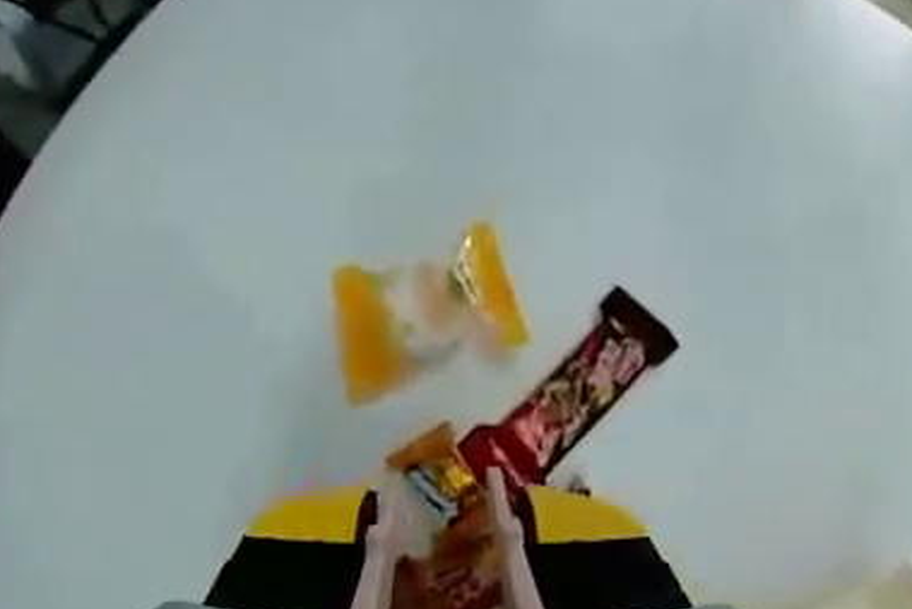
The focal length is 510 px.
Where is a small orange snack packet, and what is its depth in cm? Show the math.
Location: (403, 318)
Endpoints: (340, 338), (509, 282)
Apparent size = √((509 - 340)² + (338 - 282)²) = 178 px
True size ≈ 7.0 cm
Depth = focal length × true size / apparent size = 510 × 7.0 / 178 = 20.1 cm
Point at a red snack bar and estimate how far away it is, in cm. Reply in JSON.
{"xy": [626, 343], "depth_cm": 19.2}
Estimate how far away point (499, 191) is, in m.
0.237
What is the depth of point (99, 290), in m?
0.205
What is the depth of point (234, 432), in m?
0.182
